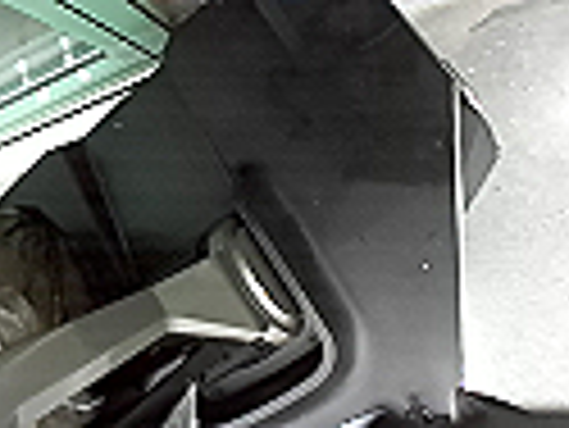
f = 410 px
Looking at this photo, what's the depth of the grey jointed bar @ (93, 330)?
roughly 21.3 cm

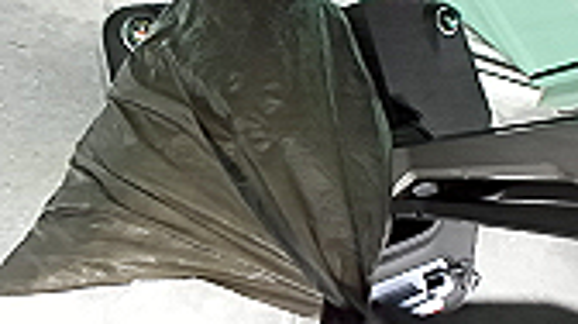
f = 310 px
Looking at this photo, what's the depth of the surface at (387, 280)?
roughly 48.4 cm

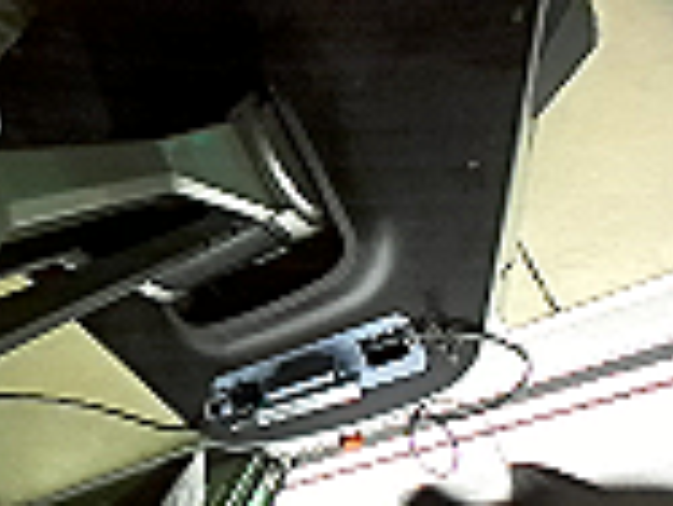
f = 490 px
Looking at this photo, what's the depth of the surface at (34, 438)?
roughly 111.8 cm

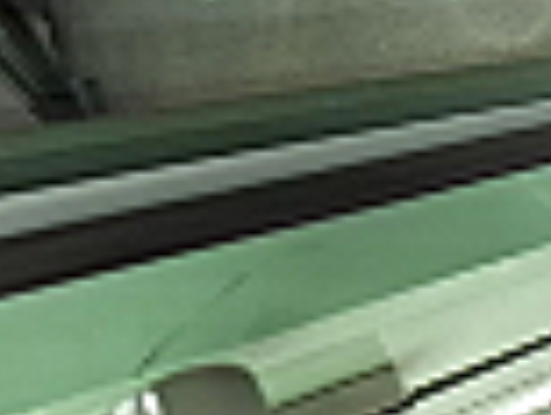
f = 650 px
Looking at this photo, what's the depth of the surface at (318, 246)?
roughly 16.8 cm

